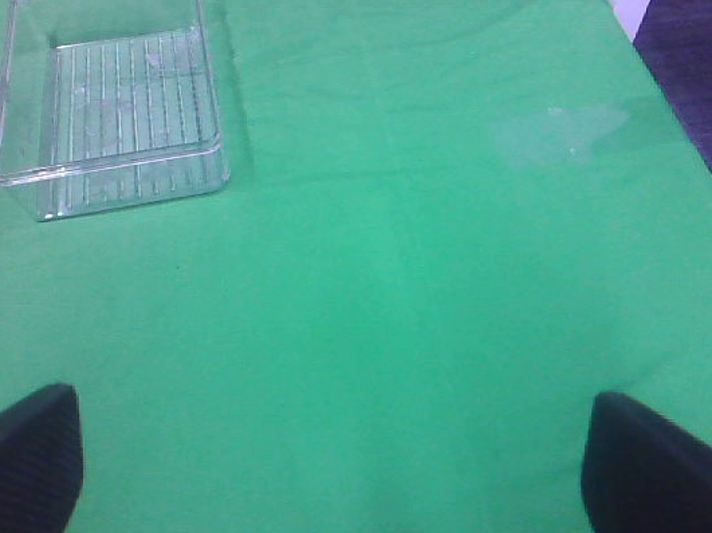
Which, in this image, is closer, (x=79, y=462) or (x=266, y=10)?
(x=79, y=462)

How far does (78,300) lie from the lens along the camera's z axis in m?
0.38

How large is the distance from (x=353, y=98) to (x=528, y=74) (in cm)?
12.9

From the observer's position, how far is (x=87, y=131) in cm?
46.0

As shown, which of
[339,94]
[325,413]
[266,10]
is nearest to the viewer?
[325,413]

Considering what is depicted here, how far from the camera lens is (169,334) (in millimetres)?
369

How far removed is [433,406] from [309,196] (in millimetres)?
158

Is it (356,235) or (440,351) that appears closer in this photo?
(440,351)

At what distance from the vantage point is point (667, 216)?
0.41 m

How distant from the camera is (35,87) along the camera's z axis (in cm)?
47.3

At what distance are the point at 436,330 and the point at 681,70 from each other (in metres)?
1.29

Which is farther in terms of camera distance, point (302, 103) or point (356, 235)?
point (302, 103)

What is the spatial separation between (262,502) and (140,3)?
1.248ft

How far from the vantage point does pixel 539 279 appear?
1.274ft

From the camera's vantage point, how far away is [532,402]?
0.35 meters

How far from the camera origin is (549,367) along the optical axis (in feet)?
1.17

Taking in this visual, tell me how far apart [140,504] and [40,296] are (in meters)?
0.14

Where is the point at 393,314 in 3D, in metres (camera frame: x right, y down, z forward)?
(0.021, 0.027, 0.376)

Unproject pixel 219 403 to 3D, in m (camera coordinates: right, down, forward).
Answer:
(-0.071, 0.071, 0.346)

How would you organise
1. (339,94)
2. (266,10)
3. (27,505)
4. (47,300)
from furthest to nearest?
(266,10) > (339,94) > (47,300) > (27,505)

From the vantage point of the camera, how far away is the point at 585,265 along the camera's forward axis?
0.39 metres

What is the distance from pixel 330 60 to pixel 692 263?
281 millimetres

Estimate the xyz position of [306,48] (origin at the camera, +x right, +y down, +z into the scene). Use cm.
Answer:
(-3.8, -16.5, 50.9)
